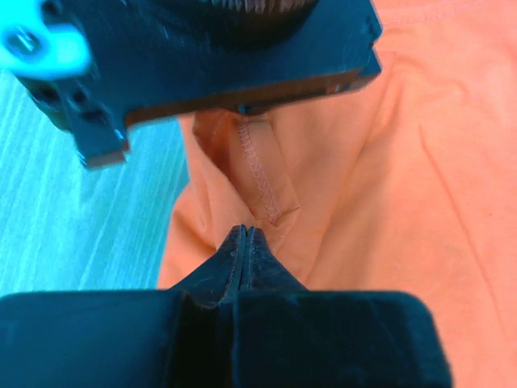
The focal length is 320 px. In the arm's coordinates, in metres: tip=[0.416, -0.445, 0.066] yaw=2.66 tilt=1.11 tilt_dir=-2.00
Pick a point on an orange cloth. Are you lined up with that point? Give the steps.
Orange cloth: pixel (381, 186)
Going straight down, the gripper lands at: (259, 240)
Error right in the image ≈ 0.072 m
Error up in the image ≈ 0.030 m
Image right, in the arm's axes = (cos(yaw), sin(yaw)) = (cos(2.66), sin(2.66)) = (-0.886, 0.463)
Image up, in the arm's axes = (-sin(yaw), cos(yaw)) = (-0.463, -0.886)
Move = error right · image right + error up · image up = 0.072 · (-0.886, 0.463) + 0.030 · (-0.463, -0.886) = (-0.078, 0.007) m
Target = tip + move = (0.416, -0.445) + (-0.078, 0.007) = (0.338, -0.438) m
Distance to move = √((-0.078)² + 0.007²) = 0.078 m
Lined up (within 0.02 m)? 0.078 ≥ 0.02, so no
